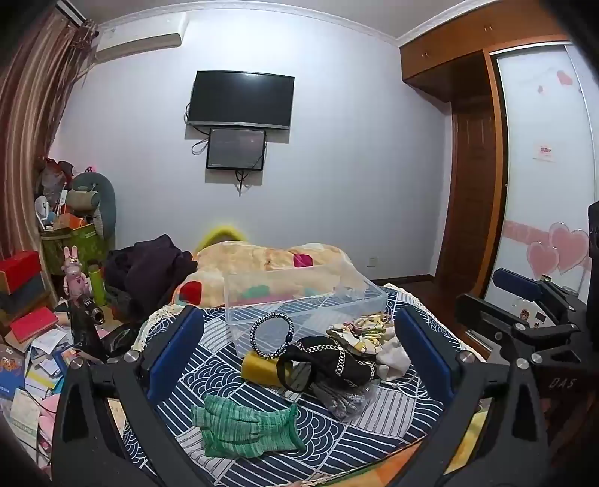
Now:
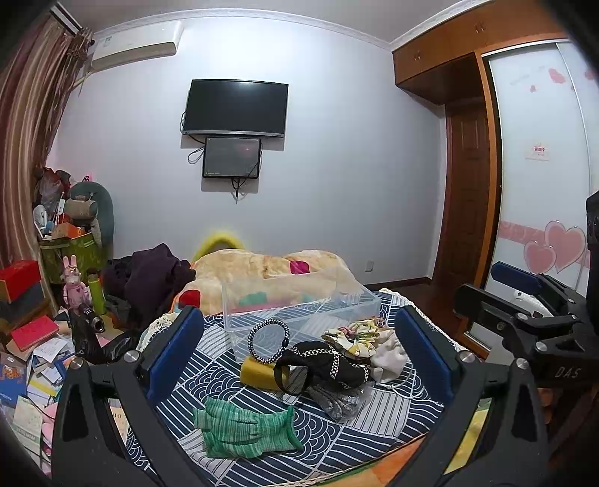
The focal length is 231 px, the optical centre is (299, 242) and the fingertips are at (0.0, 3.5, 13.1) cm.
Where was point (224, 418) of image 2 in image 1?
[224, 416]
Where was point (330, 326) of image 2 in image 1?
[335, 321]
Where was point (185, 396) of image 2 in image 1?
[184, 392]
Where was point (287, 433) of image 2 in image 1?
[289, 432]
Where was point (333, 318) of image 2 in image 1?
[337, 313]
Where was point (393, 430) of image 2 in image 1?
[398, 430]
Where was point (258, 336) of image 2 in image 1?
[261, 330]
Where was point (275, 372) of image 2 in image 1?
[278, 368]
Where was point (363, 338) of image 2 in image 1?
[369, 334]
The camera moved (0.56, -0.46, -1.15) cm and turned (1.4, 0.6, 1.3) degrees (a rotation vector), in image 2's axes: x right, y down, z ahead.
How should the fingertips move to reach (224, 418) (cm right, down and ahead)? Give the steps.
In image 1: (224, 416)
Lens distortion: too large to triangulate
Depth ≈ 17.1 cm
Right of the camera ≈ -7.5 cm
Down from the camera ≈ 17.6 cm
Offset = (right, down, depth) - fingertips = (-7.5, 17.6, 17.1) - (0.0, 3.5, 13.1) = (-7.5, 14.1, 4.0) cm
Is that point where the fingertips would close? no
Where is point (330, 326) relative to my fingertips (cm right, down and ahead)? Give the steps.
In image 1: (335, 321)
Lens distortion: small
Corrected for the turn = (335, 321) rotated by (-1.4, -0.6, -1.3) degrees = (335, 326)
Shift in x = 335 - 330 = 5 px, too small to triangulate
Depth ≈ 35.4 cm
Right of the camera ≈ 5.0 cm
Down from the camera ≈ 13.7 cm
Offset = (right, down, depth) - fingertips = (5.0, 13.7, 35.4) - (0.0, 3.5, 13.1) = (5.0, 10.2, 22.3) cm
Is that point where the fingertips would close? no
